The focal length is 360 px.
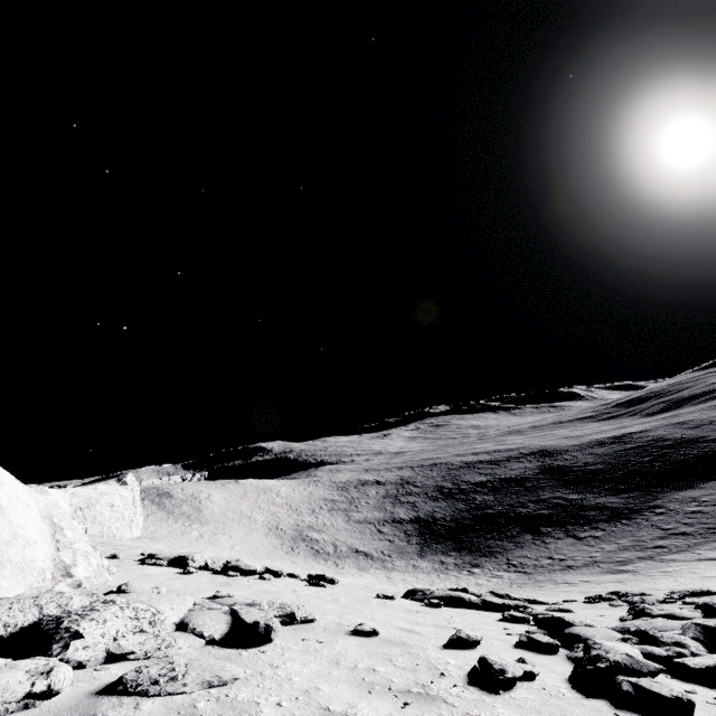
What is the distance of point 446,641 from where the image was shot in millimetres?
5859

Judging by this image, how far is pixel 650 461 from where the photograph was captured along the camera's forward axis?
193 feet

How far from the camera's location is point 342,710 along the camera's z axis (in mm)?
3176

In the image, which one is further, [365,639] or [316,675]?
[365,639]

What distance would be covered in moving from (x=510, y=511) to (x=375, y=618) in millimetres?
58927

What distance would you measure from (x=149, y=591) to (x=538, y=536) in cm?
5138

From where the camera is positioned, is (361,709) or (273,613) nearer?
(361,709)

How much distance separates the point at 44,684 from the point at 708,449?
77.5m

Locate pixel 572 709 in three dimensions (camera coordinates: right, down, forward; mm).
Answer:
(2062, 3386, 3445)

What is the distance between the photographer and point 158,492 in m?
67.6

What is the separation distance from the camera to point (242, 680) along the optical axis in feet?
12.0

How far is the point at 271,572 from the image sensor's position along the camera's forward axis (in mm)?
14758

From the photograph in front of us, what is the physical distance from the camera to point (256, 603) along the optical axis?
643 cm

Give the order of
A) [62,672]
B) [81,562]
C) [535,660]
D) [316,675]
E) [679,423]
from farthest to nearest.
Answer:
1. [679,423]
2. [81,562]
3. [535,660]
4. [316,675]
5. [62,672]

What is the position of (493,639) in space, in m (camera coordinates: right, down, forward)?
(2.37, 4.90, 6.23)

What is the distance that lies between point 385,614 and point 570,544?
4377cm

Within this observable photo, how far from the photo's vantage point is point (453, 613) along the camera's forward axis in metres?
9.40

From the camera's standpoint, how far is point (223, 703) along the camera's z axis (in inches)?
124

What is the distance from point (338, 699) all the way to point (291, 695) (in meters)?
0.45

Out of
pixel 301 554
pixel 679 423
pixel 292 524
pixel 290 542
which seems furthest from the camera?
pixel 679 423

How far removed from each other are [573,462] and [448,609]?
75700 millimetres

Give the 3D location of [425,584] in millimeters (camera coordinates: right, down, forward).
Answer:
(7043, 23572, 37250)

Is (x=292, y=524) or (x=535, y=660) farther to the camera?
(x=292, y=524)
